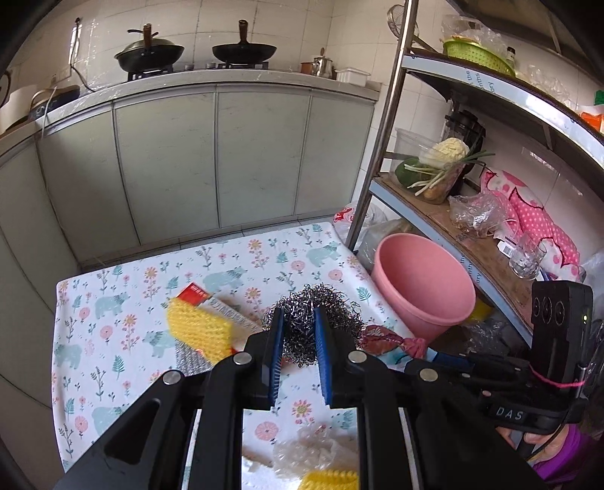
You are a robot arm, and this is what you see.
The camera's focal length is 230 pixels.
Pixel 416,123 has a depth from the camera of 80.8 cm.
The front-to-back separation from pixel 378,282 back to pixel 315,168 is 72.7 cm.
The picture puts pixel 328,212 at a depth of 134.6 cm.
